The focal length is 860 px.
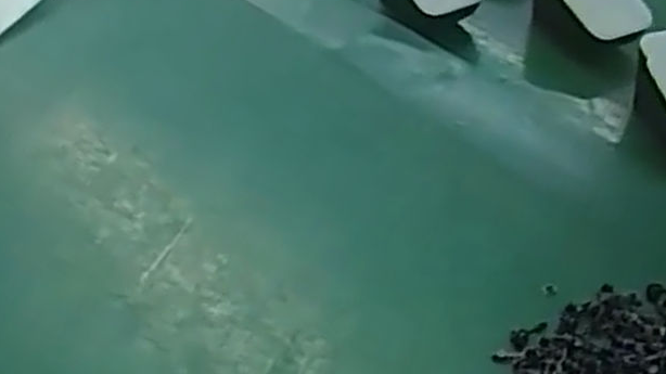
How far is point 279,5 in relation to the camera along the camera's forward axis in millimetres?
526

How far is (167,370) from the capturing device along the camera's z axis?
321 mm

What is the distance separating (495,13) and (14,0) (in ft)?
0.900

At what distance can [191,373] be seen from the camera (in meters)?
0.319

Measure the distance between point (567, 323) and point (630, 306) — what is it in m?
0.026

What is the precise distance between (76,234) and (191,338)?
0.165m

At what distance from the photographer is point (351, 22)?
49.0 centimetres

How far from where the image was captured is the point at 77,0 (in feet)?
1.698

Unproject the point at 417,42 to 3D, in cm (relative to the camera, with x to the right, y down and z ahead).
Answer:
(4.5, -7.7, 46.0)

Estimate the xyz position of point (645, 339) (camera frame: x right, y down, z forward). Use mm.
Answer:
(115, 56, 306)

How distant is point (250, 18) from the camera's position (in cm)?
50.2

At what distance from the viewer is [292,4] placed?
1.717 feet

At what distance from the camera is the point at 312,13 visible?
0.515 meters

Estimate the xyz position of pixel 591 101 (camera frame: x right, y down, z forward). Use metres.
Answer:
(0.134, -0.044, 0.436)

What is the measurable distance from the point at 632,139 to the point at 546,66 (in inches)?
3.30

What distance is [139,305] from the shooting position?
34.5 cm
